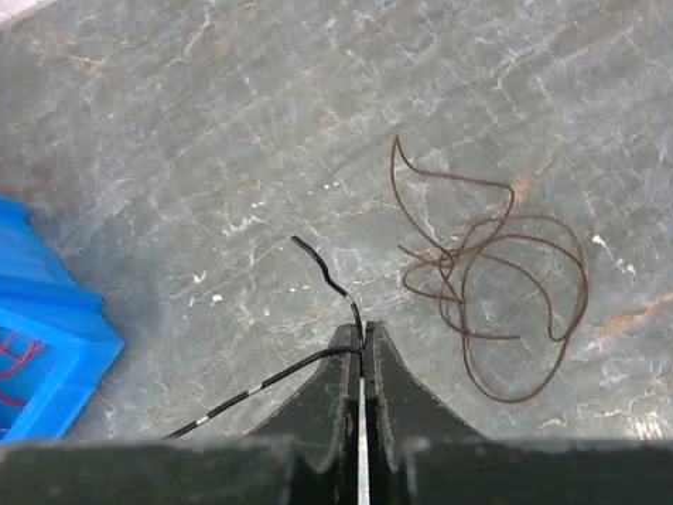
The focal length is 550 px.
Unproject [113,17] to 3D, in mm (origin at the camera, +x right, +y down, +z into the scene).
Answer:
(-209, -220, 537)

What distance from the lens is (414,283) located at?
35.5 centimetres

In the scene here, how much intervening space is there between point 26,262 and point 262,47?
254 millimetres

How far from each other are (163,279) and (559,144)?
307mm

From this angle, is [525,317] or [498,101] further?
[498,101]

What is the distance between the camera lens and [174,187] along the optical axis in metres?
0.459

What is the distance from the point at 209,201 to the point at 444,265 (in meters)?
0.197

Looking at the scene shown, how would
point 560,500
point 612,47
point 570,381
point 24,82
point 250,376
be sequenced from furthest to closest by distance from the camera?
point 24,82 > point 250,376 > point 612,47 > point 570,381 > point 560,500

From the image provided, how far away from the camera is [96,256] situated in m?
0.479

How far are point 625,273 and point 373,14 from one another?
257 mm

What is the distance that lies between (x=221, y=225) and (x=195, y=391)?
0.125 metres

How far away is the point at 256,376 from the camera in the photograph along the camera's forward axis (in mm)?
390

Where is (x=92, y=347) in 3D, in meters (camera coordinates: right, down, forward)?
(-0.170, 0.066, 0.393)

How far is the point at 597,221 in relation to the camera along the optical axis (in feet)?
1.035

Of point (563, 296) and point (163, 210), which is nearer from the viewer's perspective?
point (563, 296)

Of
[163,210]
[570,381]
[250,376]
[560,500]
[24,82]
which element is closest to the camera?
[560,500]

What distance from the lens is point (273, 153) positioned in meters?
0.424

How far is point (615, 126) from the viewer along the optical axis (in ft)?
1.058

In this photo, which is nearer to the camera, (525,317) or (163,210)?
(525,317)

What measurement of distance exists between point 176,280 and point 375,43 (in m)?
0.235

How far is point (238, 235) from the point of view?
422 mm

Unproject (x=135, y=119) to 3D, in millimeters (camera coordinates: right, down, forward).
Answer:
(-175, -115, 495)

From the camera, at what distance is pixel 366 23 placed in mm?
414
